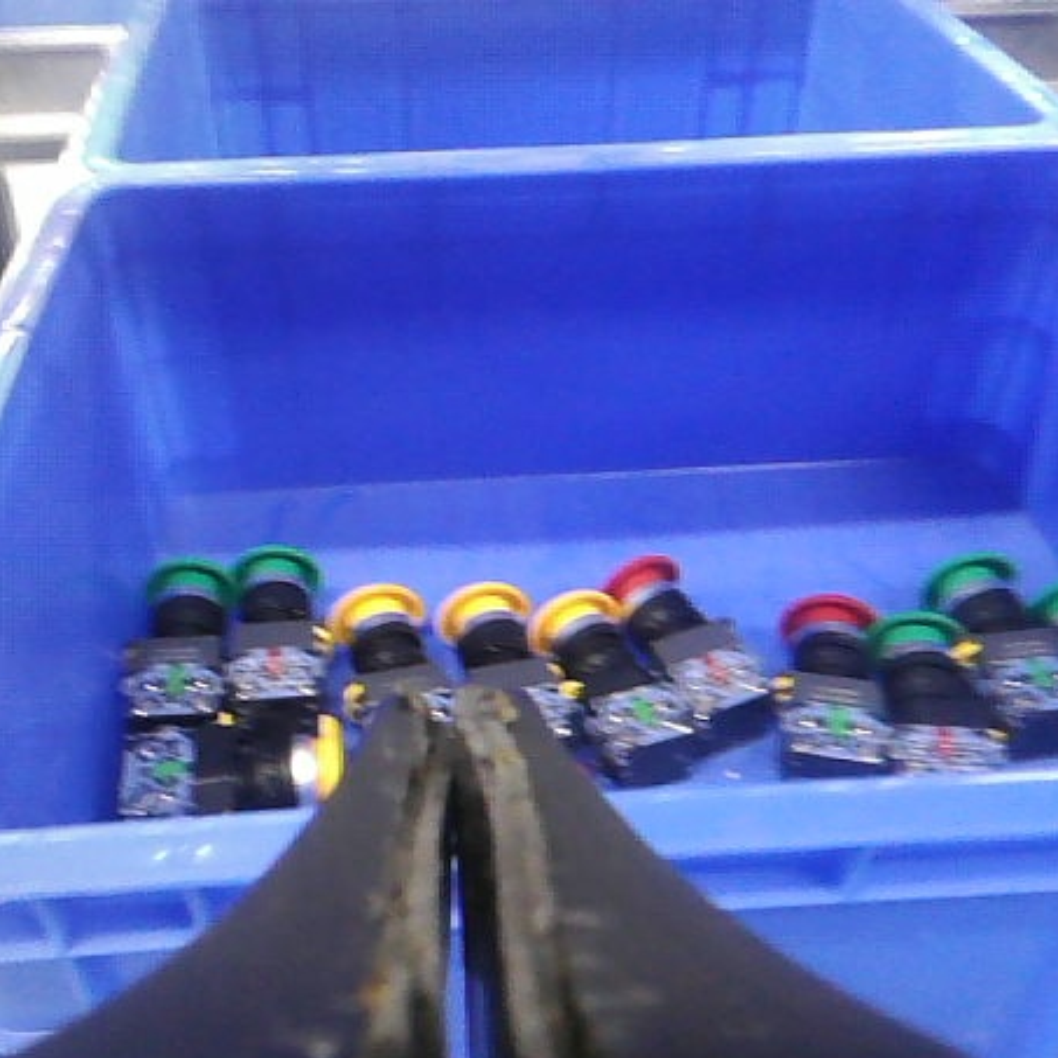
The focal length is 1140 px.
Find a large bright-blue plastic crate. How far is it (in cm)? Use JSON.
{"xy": [220, 80], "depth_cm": 73.0}
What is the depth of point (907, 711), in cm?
41.1
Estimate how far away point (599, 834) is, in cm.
9.3
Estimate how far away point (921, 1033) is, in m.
0.066
